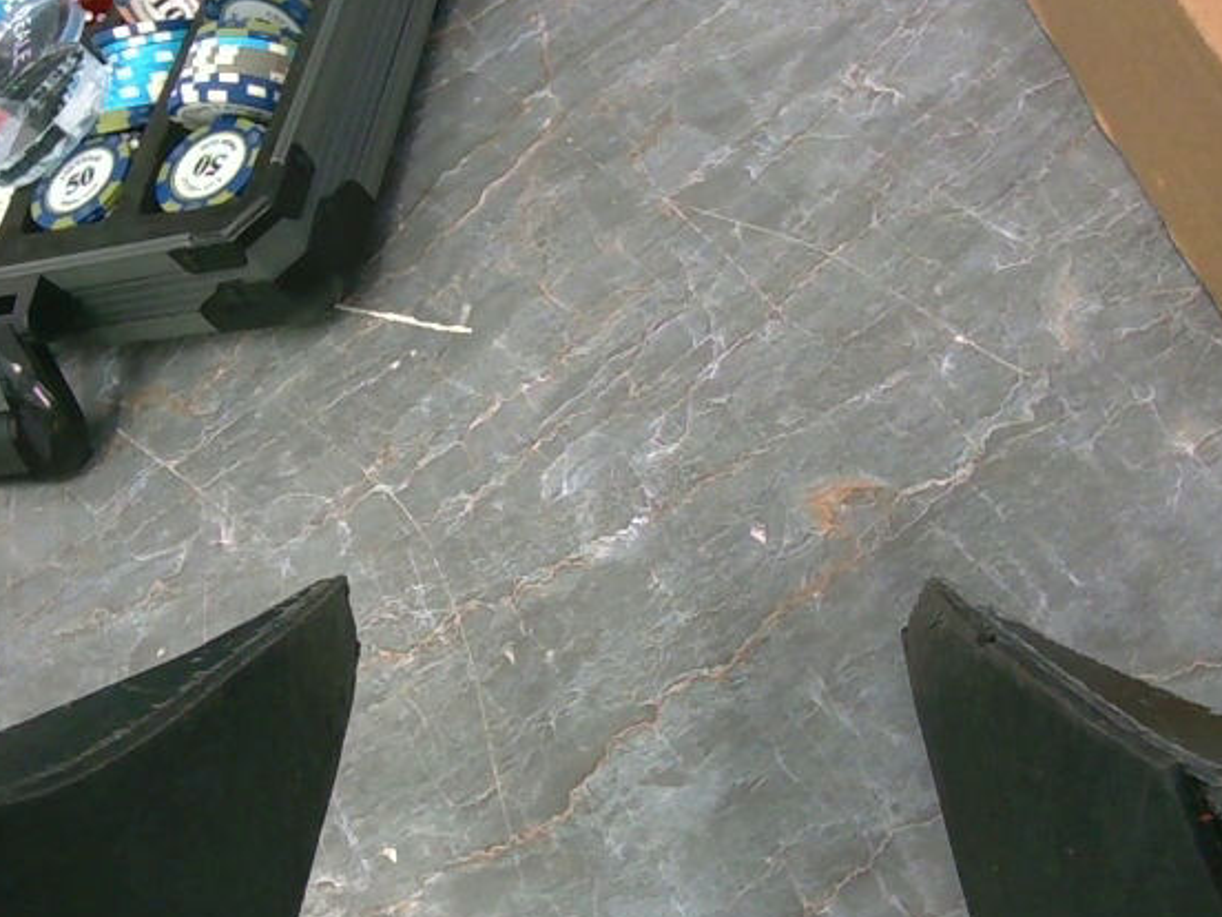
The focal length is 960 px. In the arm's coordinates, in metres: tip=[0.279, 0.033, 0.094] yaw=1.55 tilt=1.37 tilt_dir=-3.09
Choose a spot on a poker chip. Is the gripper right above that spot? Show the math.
Poker chip: at (204, 176)
Going straight down, the gripper lands at: (760, 724)
Gap right in the picture ~ -0.157 m
Gap up in the picture ~ 0.174 m
Picture right, in the arm's axes = (cos(yaw), sin(yaw)) = (cos(1.55), sin(1.55)) = (0.021, 1.000)
Picture up, in the arm's axes = (-sin(yaw), cos(yaw)) = (-1.000, 0.021)
Move = gap right * picture right + gap up * picture up = -0.157 * (0.021, 1.000) + 0.174 * (-1.000, 0.021) = (-0.177, -0.153) m
Goal = tip + move = (0.279, 0.033) + (-0.177, -0.153) = (0.102, -0.120) m
Length of the move = sqrt((-0.177)**2 + (-0.153)**2) = 0.234 m
Lined up (within 0.02 m)? 0.234 >= 0.02, so no
